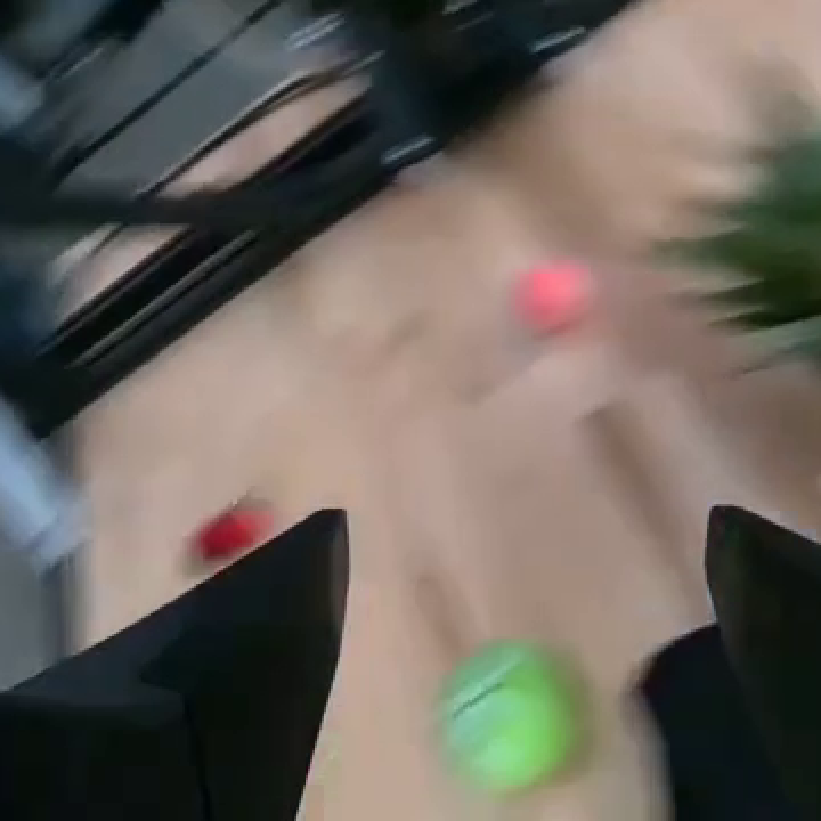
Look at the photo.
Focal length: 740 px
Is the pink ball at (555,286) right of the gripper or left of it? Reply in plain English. From the hand's current position, the pink ball at (555,286) is to the right.
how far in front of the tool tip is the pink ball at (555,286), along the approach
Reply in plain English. The axial distance from the jaws to the pink ball at (555,286) is 25.5 cm.
